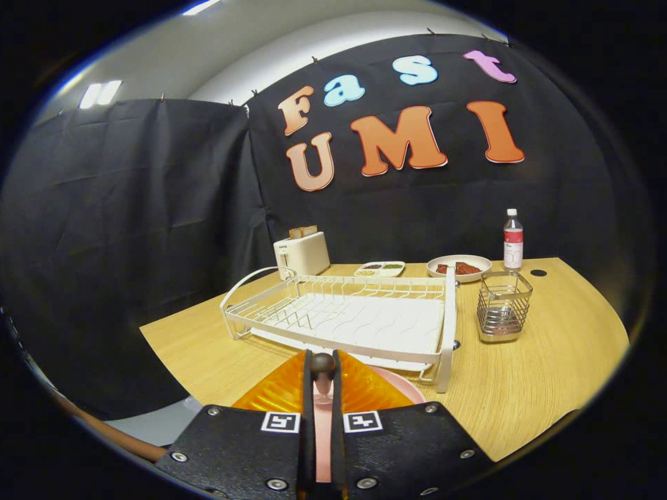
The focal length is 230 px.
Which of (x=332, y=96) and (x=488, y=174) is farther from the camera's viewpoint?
(x=332, y=96)

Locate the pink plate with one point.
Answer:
[401,388]

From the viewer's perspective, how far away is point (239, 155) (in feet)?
3.800

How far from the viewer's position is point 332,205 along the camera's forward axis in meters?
0.968

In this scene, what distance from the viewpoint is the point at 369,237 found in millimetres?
895

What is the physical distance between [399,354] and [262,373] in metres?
0.204

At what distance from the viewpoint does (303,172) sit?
1019mm

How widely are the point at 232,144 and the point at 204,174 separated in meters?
0.303

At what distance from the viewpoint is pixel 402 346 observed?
0.972ft

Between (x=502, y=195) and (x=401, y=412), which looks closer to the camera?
(x=401, y=412)

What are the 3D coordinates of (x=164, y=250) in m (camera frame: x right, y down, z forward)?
(-0.791, -0.008, 0.856)

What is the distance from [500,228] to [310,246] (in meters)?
0.647

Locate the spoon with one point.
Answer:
(322, 366)

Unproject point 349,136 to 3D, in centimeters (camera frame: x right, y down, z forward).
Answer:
(7.4, -54.4, 84.0)

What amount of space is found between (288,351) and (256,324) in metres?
0.074

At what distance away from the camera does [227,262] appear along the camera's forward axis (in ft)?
3.581

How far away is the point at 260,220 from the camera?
1.192 meters

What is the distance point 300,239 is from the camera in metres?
0.714
